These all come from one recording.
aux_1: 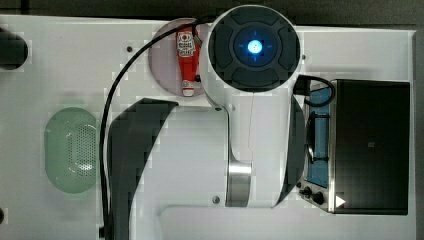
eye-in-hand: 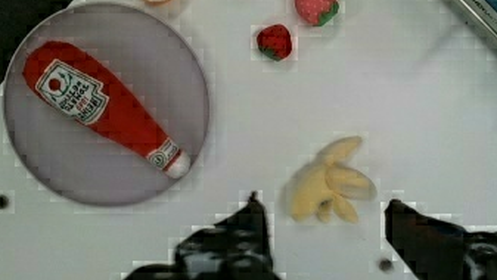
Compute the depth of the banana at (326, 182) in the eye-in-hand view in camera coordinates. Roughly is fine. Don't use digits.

Fifty-seven centimetres.

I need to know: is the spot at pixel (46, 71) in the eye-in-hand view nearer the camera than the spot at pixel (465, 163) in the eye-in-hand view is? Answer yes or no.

Yes.

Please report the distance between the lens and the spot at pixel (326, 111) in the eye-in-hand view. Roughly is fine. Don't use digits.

Fifty-seven centimetres.

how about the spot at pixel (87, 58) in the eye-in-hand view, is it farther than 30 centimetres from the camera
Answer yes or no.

Yes.

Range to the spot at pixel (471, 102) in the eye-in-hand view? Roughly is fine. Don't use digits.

Fifty-eight centimetres.

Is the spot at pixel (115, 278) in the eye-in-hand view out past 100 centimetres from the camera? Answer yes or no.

No.

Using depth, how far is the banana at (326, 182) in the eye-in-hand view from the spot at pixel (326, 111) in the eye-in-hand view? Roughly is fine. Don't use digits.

Nine centimetres.

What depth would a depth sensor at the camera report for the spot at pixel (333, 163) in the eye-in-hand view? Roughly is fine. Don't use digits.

Fifty-seven centimetres.

